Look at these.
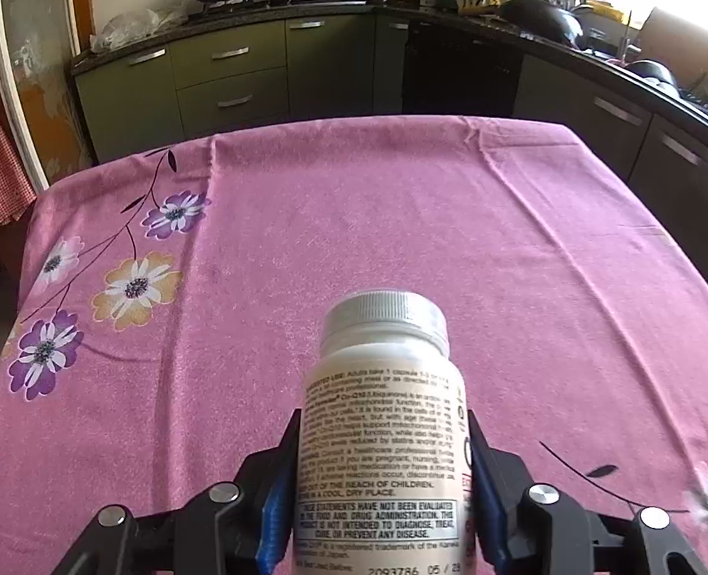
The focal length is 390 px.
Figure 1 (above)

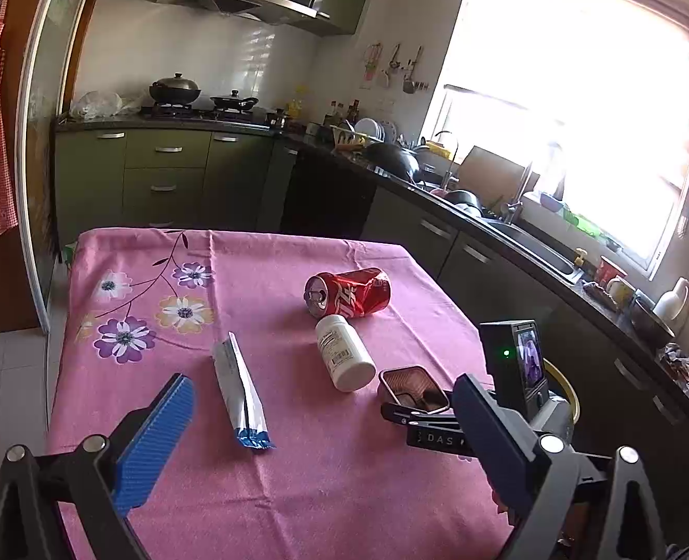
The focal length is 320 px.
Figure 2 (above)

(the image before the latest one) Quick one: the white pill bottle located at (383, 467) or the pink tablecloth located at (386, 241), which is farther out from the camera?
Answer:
pink tablecloth
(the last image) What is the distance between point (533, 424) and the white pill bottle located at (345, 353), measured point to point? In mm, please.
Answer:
190
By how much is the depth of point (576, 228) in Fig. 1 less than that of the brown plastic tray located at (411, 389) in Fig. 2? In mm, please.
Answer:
53
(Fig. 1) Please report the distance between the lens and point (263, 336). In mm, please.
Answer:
205
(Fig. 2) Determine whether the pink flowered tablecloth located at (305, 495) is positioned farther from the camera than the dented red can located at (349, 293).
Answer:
no
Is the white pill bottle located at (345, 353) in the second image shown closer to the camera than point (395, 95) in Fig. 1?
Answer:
yes
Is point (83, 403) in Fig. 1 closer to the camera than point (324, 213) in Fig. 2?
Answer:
yes
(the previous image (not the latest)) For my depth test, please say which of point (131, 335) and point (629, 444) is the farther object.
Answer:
point (131, 335)
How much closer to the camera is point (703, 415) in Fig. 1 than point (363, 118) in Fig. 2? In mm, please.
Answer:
1693
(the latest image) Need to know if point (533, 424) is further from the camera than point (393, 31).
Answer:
no
